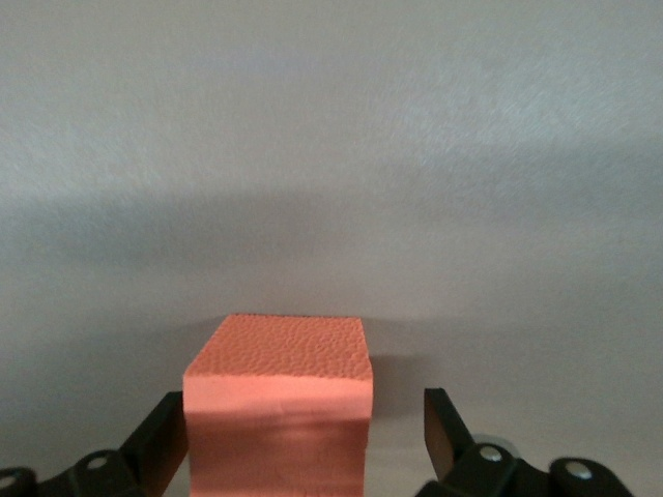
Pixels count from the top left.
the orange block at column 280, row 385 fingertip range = 42 millimeters
